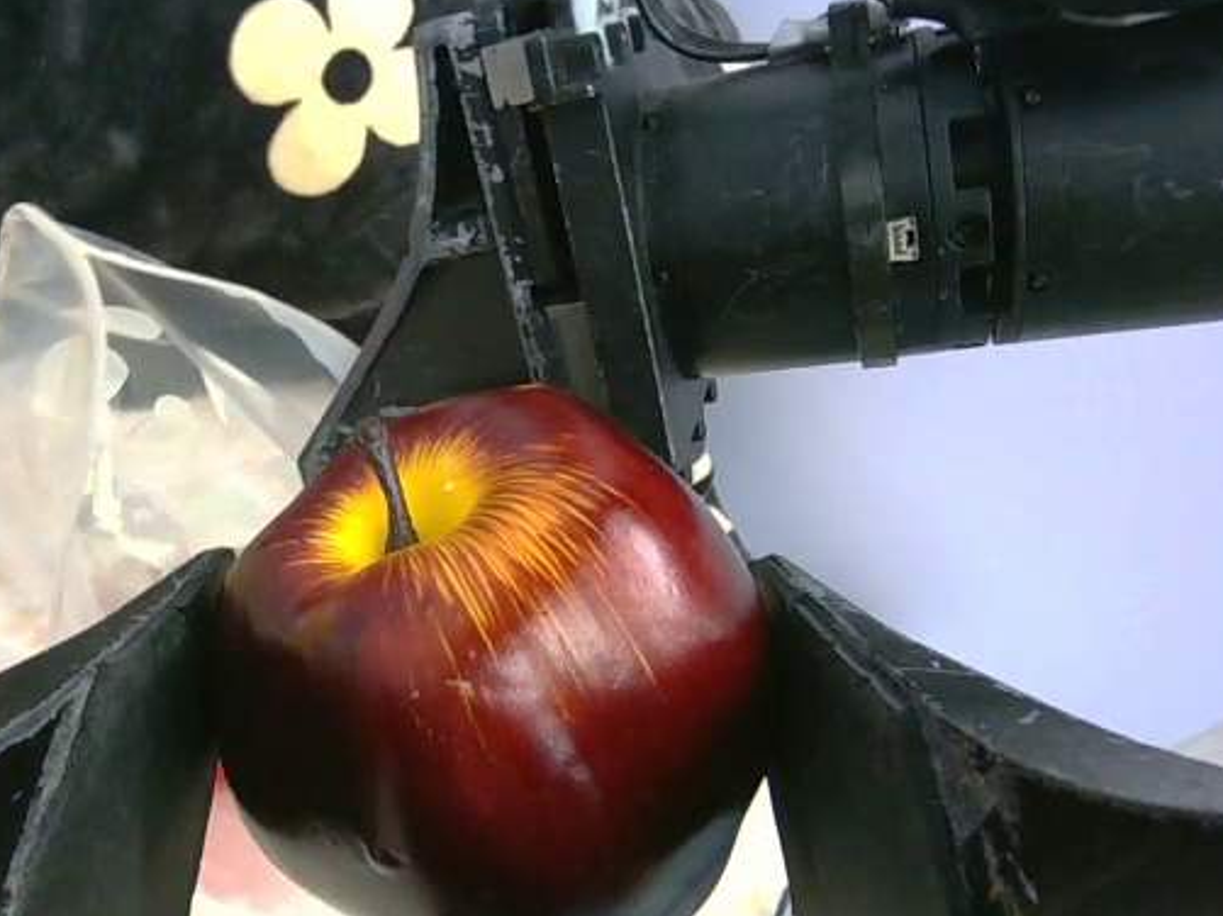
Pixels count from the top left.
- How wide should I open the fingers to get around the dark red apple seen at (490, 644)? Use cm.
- about 7.0 cm
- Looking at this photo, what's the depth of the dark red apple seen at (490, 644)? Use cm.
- about 9.8 cm
